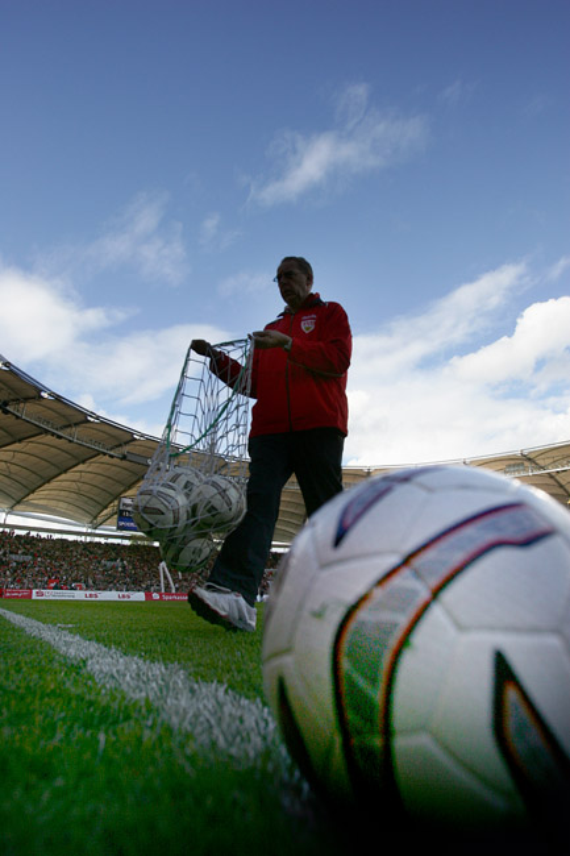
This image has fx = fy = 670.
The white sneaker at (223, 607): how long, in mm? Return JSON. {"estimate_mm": 290}
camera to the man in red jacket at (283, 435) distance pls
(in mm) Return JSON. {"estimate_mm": 2945}
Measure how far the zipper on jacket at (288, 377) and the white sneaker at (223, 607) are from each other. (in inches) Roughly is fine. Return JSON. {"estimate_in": 40}
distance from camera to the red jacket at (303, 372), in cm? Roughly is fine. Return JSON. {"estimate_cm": 295}
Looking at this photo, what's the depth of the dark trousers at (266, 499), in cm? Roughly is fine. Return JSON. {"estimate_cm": 286}
